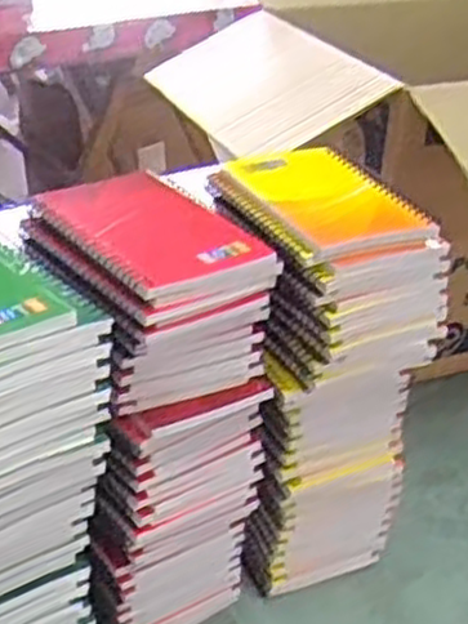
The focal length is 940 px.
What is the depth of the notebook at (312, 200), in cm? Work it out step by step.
Endpoints: (214, 174), (438, 233)
Real size: about 14.1 cm
Apparent size = sqrt((438 - 214)^2 + (233 - 174)^2) = 232 px
Depth = focal length * real size / apparent size = 940 * 14.1 / 232 = 57.1 cm
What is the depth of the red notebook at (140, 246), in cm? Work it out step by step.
Endpoints: (33, 200), (278, 273)
Real size: about 14.4 cm
Apparent size = sqrt((278 - 33)^2 + (273 - 200)^2) = 256 px
Depth = focal length * real size / apparent size = 940 * 14.4 / 256 = 52.9 cm
